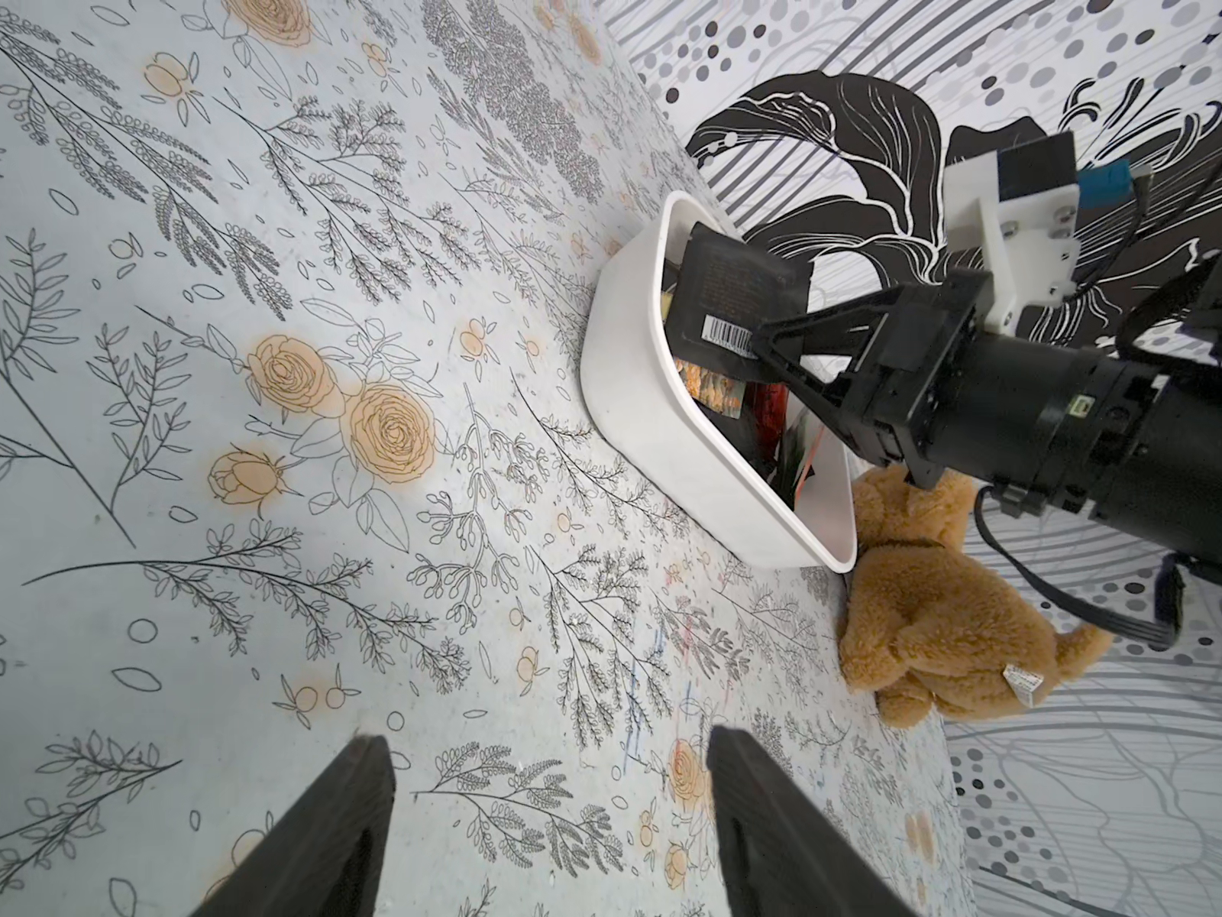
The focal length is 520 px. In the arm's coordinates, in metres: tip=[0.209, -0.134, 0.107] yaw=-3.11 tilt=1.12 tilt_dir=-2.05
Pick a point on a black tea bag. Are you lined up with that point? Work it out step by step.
Black tea bag: pixel (726, 293)
Where the gripper would land if lowered vertically: (316, 741)
Gap right in the image ≈ 0.173 m
Gap up in the image ≈ 0.220 m
Image right, in the arm's axes = (cos(yaw), sin(yaw)) = (cos(-3.11), sin(-3.11)) = (-1.000, -0.032)
Image up, in the arm's axes = (-sin(yaw), cos(yaw)) = (0.032, -1.000)
Move = gap right × image right + gap up × image up = 0.173 × (-1.000, -0.032) + 0.220 × (0.032, -1.000) = (-0.166, -0.226) m
Goal = tip + move = (0.209, -0.134) + (-0.166, -0.226) = (0.043, -0.360) m
Length of the move = √((-0.166)² + (-0.226)²) = 0.280 m
Lined up (within 0.02 m)? 0.280 ≥ 0.02, so no
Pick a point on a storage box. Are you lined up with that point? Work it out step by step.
Storage box: pixel (638, 413)
Where the gripper would land if lowered vertically: (316, 741)
Gap right in the image ≈ 0.128 m
Gap up in the image ≈ 0.141 m
Image right, in the arm's axes = (cos(yaw), sin(yaw)) = (cos(-3.11), sin(-3.11)) = (-1.000, -0.032)
Image up, in the arm's axes = (-sin(yaw), cos(yaw)) = (0.032, -1.000)
Move = gap right × image right + gap up × image up = 0.128 × (-1.000, -0.032) + 0.141 × (0.032, -1.000) = (-0.123, -0.145) m
Goal = tip + move = (0.209, -0.134) + (-0.123, -0.145) = (0.086, -0.279) m
Length of the move = √((-0.123)² + (-0.145)²) = 0.190 m
Lined up (within 0.02 m)? 0.190 ≥ 0.02, so no
